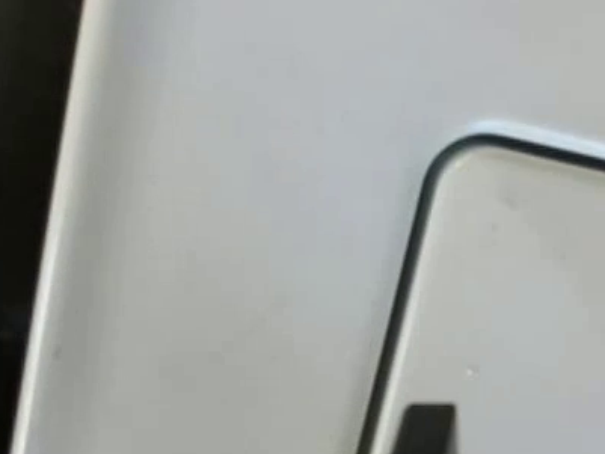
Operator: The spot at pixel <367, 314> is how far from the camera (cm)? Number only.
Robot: 28.7
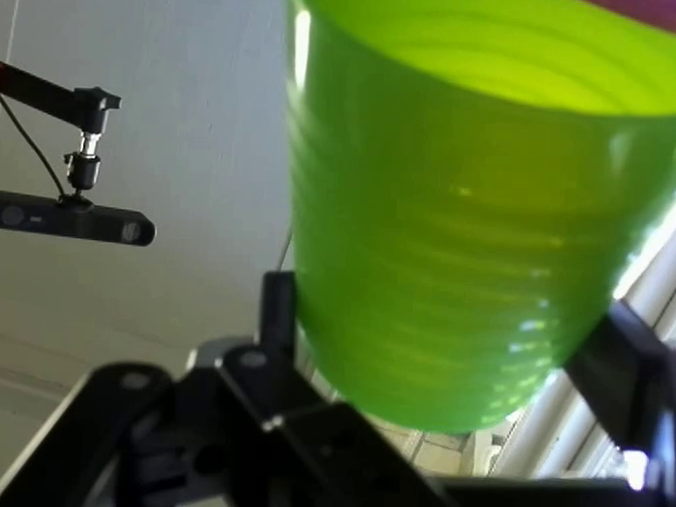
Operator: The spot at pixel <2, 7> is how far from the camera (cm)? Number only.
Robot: 129.1
